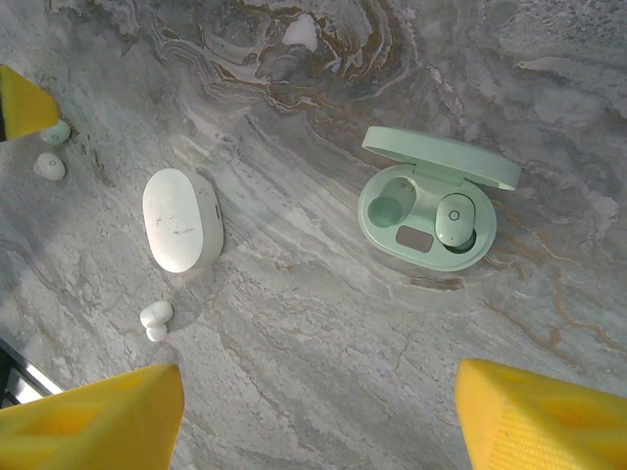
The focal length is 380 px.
[request] How big a vertical shift, in the gripper's frame, aims the gripper at the green case near (x=426, y=210)? Answer in inches. Number only. Count up as positive.
[reply] 0.5
[request] What is the fingertip distance to the shut white case near (x=181, y=220)? Answer in inches. Number only.
[reply] 5.6
[request] Could you work out how far sideways the hand has to go to line up with the green case near (x=426, y=210)? Answer in inches. Number only. Positive means right.
[reply] 1.9
[request] what depth is the green case near (x=426, y=210) at
Answer in inches. Number only.
[reply] 6.5
